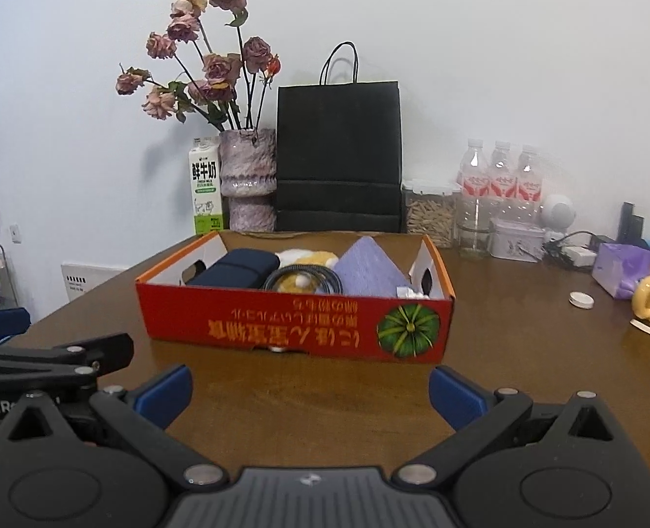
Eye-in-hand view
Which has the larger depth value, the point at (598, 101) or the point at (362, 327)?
the point at (598, 101)
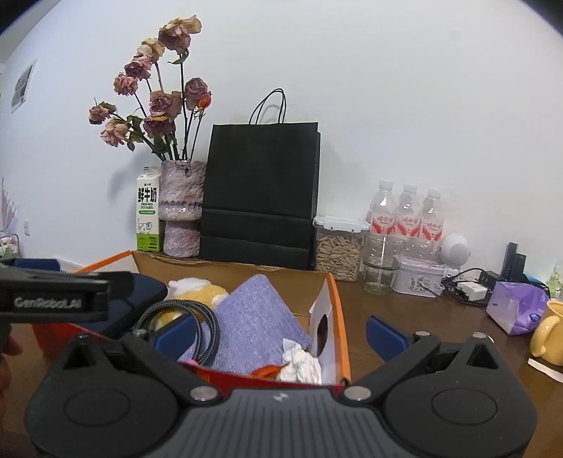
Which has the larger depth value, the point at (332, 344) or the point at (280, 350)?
the point at (280, 350)
